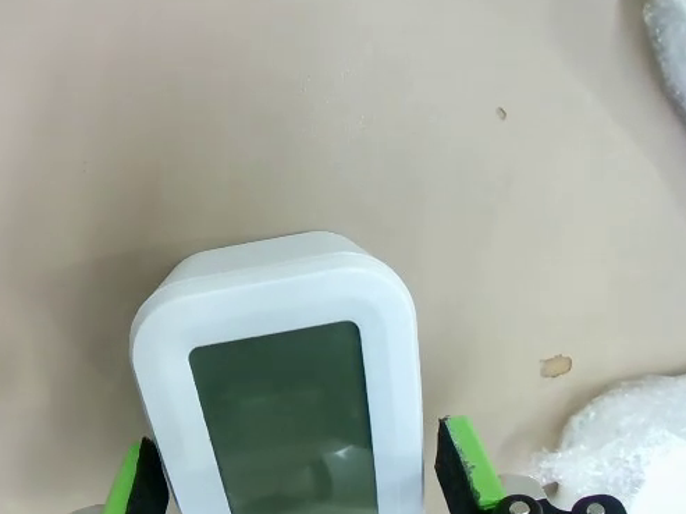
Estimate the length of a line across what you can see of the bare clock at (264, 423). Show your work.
Real size ≈ 6.8 cm
Edge pixels: (152, 426), (421, 419)
Apparent size = √((421 − 152)² + (426 − 419)²) = 269 px
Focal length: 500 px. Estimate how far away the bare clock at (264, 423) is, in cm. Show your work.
Distance from the camera = focal length × real size ÷ apparent size = 500 × 6.8 ÷ 269 = 12.6 cm
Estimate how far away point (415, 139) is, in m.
0.147
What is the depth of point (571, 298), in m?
0.167
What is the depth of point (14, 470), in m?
0.176
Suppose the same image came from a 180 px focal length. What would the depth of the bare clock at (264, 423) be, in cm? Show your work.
Distance from the camera = focal length × real size ÷ apparent size = 180 × 6.8 ÷ 269 = 4.6 cm
